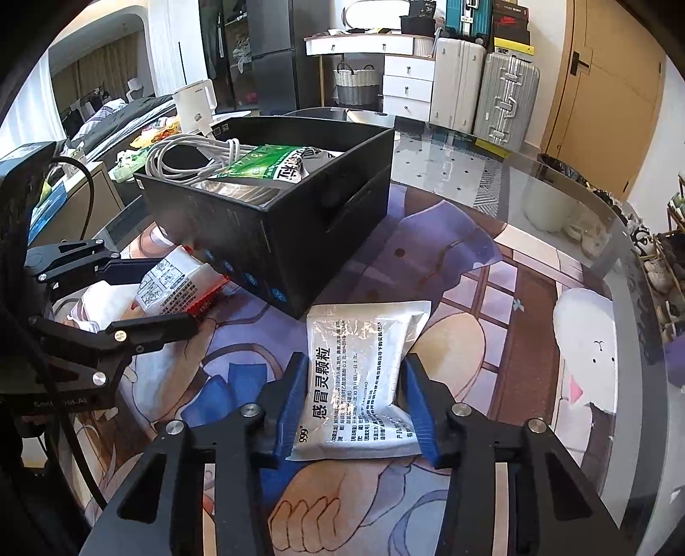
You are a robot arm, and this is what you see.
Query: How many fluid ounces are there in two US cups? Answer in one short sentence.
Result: Two US cups hold 16 US fluid ounces.
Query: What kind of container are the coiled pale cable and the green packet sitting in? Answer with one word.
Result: Box
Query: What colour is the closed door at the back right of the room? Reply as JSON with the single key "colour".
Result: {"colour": "brown"}
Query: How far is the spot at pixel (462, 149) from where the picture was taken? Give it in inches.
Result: 13.8 inches
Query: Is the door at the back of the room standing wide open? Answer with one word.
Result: No
